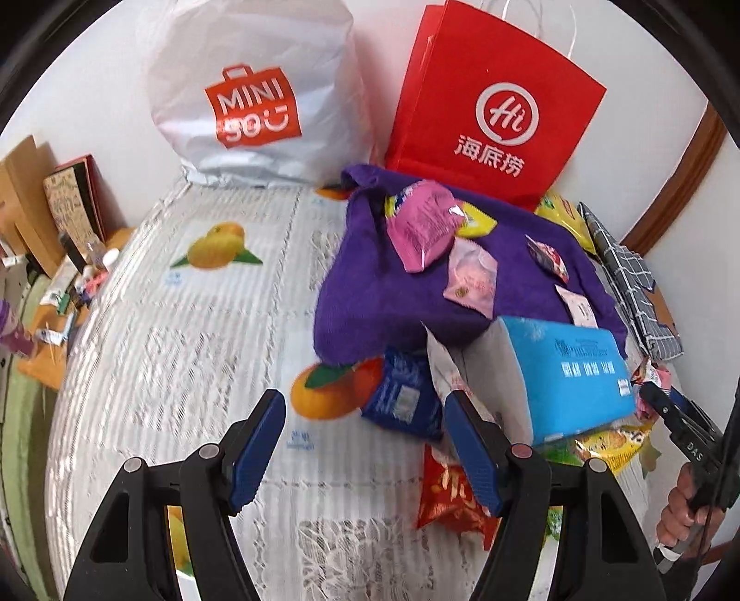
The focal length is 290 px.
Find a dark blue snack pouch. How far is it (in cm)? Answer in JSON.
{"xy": [403, 398], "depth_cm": 17.2}
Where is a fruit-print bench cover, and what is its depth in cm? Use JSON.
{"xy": [185, 352], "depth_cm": 17.3}
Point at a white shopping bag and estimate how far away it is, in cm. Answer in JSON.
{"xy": [245, 93], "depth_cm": 19.0}
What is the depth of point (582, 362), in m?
0.161
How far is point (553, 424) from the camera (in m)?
0.133
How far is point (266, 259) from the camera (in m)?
0.233
